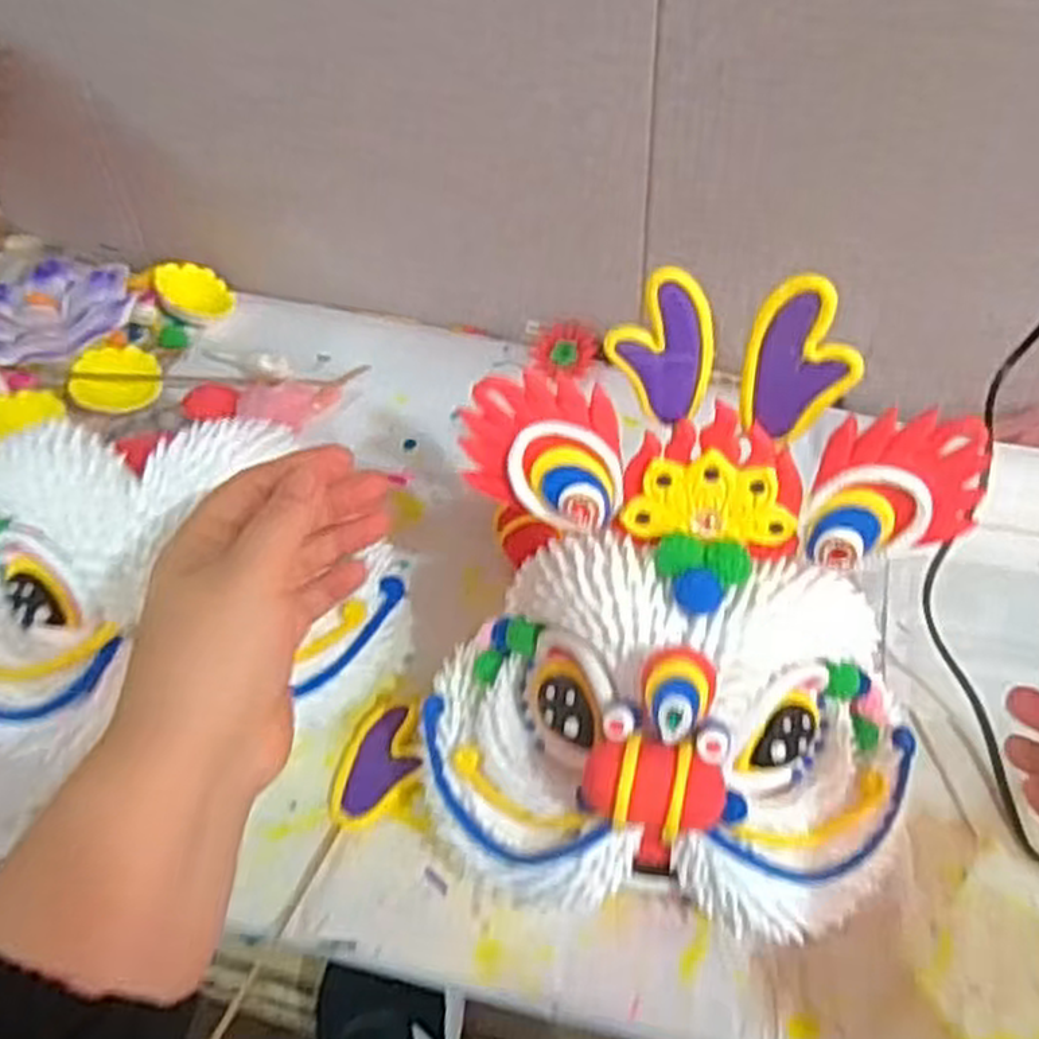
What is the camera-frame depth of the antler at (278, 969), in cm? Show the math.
Edge pixels: (396, 699), (398, 1038)
True size parallel to the image plane ≈ 16.5 cm
Size in the image = √((398 − 396)² + (1038 − 699)²) = 339 px
Focal length ≈ 1020 px
Distance from the camera = focal length × true size ÷ size in the image = 1020 × 16.5 ÷ 339 = 49.6 cm
